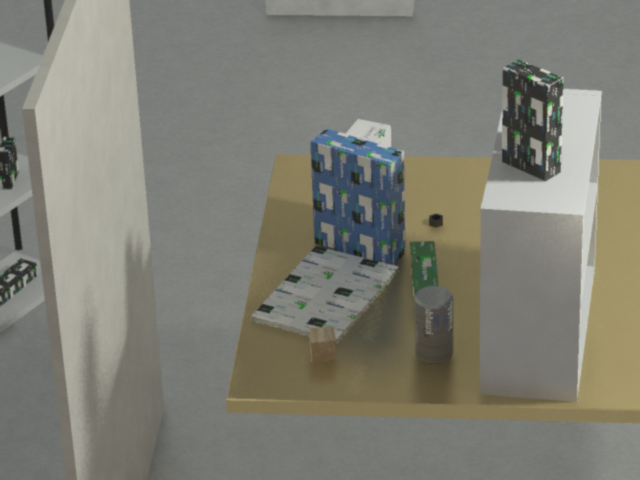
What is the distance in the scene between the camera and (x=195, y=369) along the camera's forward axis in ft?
16.631

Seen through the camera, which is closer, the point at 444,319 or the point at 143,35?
the point at 444,319

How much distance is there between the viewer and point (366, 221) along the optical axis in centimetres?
420.4

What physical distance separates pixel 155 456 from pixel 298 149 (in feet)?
4.151

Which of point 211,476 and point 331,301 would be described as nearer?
point 331,301

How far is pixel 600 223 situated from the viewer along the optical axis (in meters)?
4.330

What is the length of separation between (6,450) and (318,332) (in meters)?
1.114

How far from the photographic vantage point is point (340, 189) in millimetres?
4201

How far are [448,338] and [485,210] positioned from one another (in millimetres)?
335

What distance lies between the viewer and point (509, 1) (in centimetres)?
649.1

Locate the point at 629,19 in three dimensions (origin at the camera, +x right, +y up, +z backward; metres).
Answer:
(0.848, 0.604, -6.376)

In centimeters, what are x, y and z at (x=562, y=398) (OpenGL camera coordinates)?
(40.3, -26.4, -387.1)

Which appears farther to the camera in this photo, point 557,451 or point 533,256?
point 557,451

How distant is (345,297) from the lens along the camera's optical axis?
4133 mm

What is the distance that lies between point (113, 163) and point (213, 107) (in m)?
1.750

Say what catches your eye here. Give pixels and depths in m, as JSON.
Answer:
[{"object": "can", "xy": [433, 324], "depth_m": 3.923}, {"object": "box", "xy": [532, 119], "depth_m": 3.721}]

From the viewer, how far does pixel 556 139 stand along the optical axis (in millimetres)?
3736

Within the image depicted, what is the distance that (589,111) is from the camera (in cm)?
394.6
